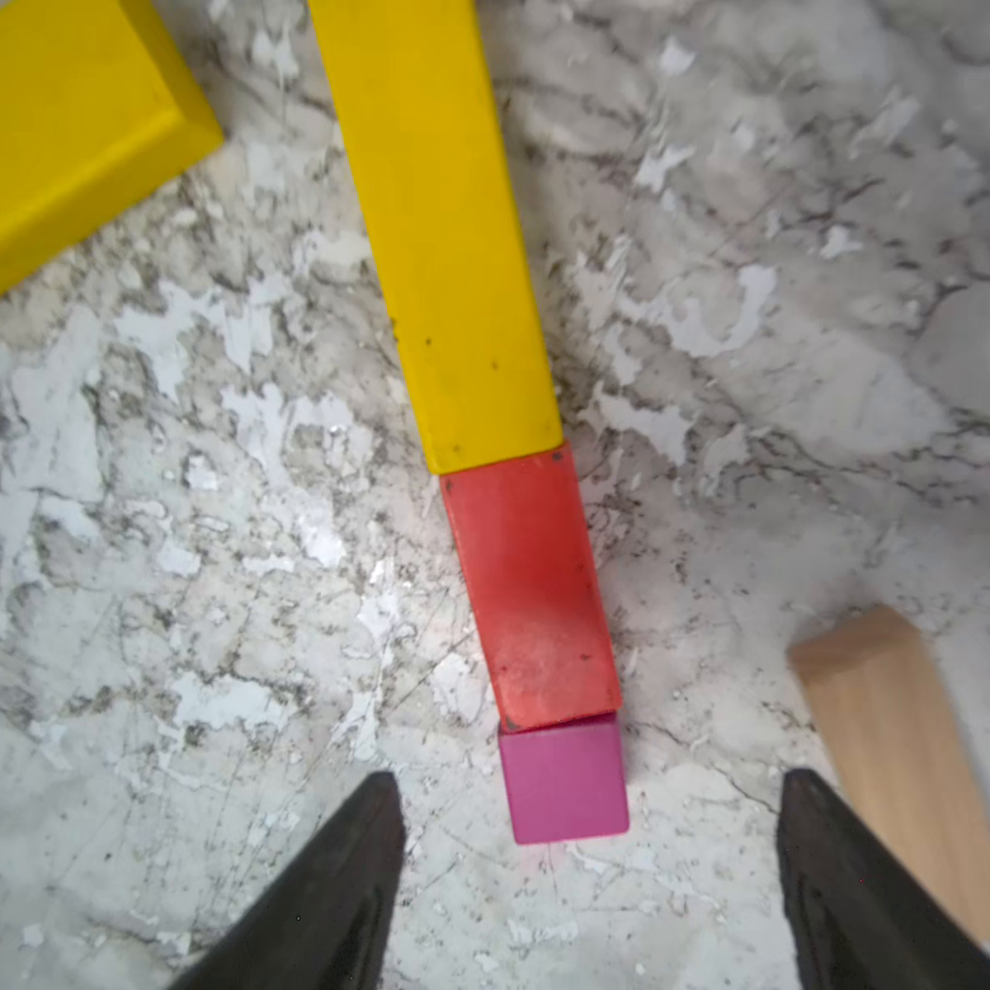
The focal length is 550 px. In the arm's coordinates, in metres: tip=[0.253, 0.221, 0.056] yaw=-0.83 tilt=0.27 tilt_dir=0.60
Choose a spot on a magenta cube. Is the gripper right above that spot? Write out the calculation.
Magenta cube: at (563, 771)
Going straight down, the gripper lands at: (573, 690)
Error right in the image: about -0.003 m
Error up in the image: about -0.021 m
Image right, in the arm's axes = (cos(yaw), sin(yaw)) = (cos(-0.83), sin(-0.83)) = (0.675, -0.738)
Image up, in the arm's axes = (-sin(yaw), cos(yaw)) = (0.738, 0.675)
Move = error right * image right + error up * image up = -0.003 * (0.675, -0.738) + (-0.021) * (0.738, 0.675) = (-0.018, -0.012) m
Goal = tip + move = (0.253, 0.221) + (-0.018, -0.012) = (0.235, 0.209) m
Distance to move = sqrt((-0.018)^2 + (-0.012)^2) = 0.022 m
Lined up (within 0.02 m)? 0.022 >= 0.02, so no
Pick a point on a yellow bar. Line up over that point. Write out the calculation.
Yellow bar: at (403, 49)
Going straight down, the gripper lands at: (573, 690)
Error right in the image: about -0.033 m
Error up in the image: about 0.122 m
Image right, in the arm's axes = (cos(yaw), sin(yaw)) = (cos(-0.83), sin(-0.83)) = (0.675, -0.738)
Image up, in the arm's axes = (-sin(yaw), cos(yaw)) = (0.738, 0.675)
Move = error right * image right + error up * image up = -0.033 * (0.675, -0.738) + 0.122 * (0.738, 0.675) = (0.068, 0.107) m
Goal = tip + move = (0.253, 0.221) + (0.068, 0.107) = (0.321, 0.328) m
Distance to move = sqrt(0.068^2 + 0.107^2) = 0.127 m
Already lined up (within 0.02 m)? 0.127 >= 0.02, so no
